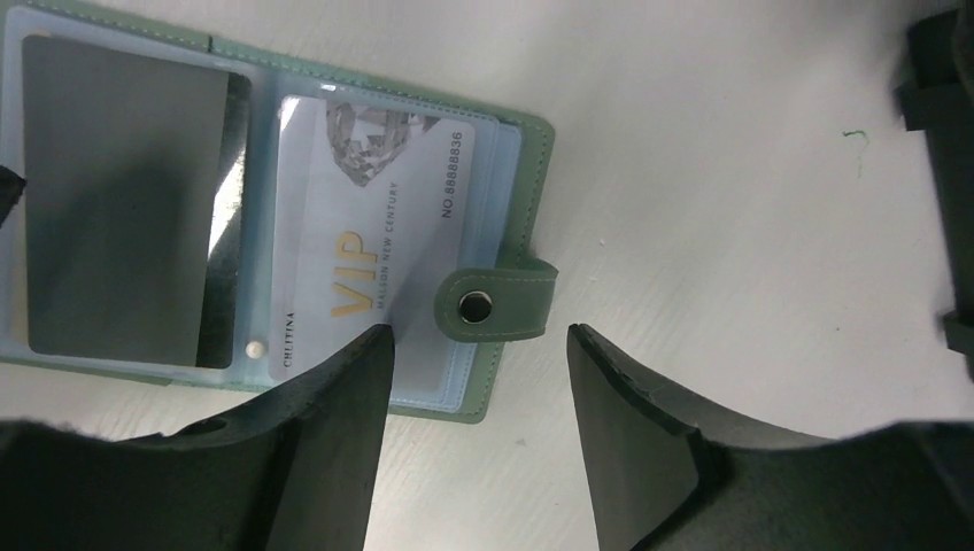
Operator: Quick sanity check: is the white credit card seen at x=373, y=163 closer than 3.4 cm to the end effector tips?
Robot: No.
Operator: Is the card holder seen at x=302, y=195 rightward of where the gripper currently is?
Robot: No.
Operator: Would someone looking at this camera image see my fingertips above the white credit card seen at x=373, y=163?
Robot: No.
